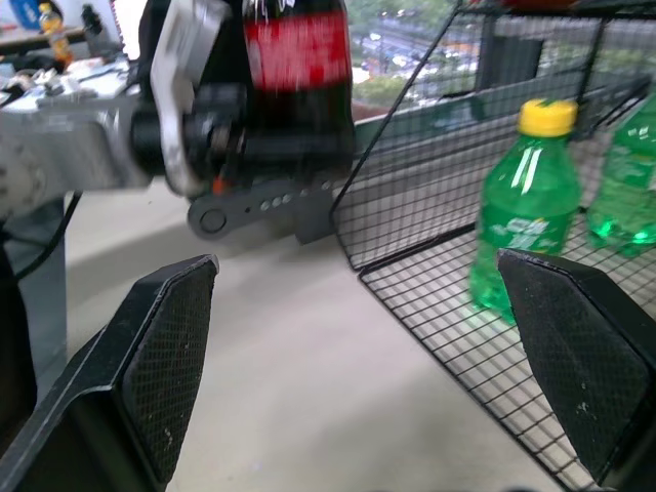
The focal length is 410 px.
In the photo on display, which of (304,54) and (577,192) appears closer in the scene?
(304,54)

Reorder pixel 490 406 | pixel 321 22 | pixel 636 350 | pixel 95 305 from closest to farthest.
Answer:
pixel 636 350 < pixel 321 22 < pixel 490 406 < pixel 95 305

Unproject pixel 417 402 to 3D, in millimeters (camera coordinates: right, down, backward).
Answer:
(59, 97, -250)

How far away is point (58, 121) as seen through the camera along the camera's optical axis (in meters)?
0.228

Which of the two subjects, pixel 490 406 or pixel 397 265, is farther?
pixel 397 265

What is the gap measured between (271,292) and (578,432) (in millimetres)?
286

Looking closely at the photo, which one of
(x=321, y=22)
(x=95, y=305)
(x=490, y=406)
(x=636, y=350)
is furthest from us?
(x=95, y=305)

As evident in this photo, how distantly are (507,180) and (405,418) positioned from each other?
0.160m

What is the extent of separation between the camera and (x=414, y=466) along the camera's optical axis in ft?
0.711

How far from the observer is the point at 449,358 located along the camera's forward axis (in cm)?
27.6

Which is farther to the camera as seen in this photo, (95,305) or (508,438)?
(95,305)

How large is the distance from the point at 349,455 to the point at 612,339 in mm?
194

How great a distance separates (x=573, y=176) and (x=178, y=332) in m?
0.254

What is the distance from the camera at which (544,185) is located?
24.2cm

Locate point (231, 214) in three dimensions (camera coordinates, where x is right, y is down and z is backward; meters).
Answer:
(-0.076, -0.026, -0.337)

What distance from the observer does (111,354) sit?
0.198ft

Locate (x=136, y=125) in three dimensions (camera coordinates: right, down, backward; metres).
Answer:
(-0.108, -0.070, -0.234)

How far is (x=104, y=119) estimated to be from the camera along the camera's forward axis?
23.0 centimetres

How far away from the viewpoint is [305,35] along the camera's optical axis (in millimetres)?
186

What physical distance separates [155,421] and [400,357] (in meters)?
0.235

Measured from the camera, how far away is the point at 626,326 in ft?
0.206

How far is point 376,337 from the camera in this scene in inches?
11.60

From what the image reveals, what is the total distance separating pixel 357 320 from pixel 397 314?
0.032 metres
